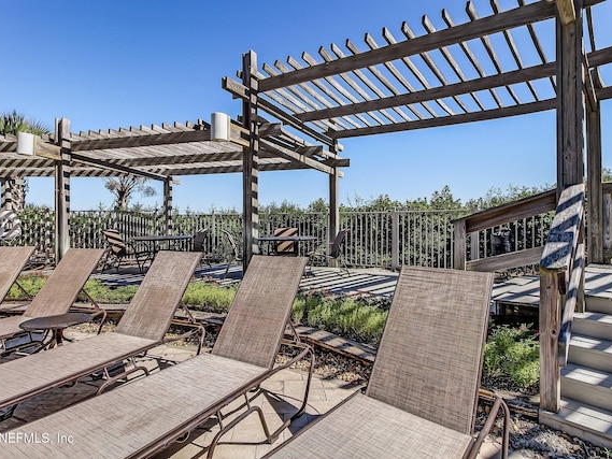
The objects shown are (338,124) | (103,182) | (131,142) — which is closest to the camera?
(131,142)

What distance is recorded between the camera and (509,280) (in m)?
5.94

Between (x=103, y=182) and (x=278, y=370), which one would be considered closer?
(x=278, y=370)

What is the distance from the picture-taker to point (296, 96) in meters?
5.95

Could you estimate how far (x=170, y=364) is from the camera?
10.9ft

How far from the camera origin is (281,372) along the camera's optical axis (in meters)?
3.21

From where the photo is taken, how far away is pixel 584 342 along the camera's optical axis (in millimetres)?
2916

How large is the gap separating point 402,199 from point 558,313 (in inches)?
273

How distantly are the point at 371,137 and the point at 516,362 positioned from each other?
5.55 m

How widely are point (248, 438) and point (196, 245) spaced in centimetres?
581

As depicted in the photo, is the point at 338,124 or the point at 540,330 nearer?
the point at 540,330

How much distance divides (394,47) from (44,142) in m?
6.17

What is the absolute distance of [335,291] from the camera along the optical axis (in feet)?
18.4

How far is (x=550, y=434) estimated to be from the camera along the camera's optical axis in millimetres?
2220

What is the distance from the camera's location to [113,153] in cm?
769

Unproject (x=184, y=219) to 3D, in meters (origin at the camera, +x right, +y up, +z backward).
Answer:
(-3.77, 0.30, -11.09)

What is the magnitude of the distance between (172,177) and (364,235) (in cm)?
594

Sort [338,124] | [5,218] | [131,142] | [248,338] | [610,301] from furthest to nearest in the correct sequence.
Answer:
1. [5,218]
2. [338,124]
3. [131,142]
4. [610,301]
5. [248,338]

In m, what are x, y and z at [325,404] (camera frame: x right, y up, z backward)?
(0.14, -1.26, -2.59)

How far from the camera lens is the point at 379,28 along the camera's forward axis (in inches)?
163

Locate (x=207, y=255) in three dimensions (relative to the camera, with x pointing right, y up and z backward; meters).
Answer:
(-2.88, -0.75, -10.44)

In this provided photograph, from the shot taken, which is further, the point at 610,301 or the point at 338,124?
the point at 338,124

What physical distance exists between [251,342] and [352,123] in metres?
5.63
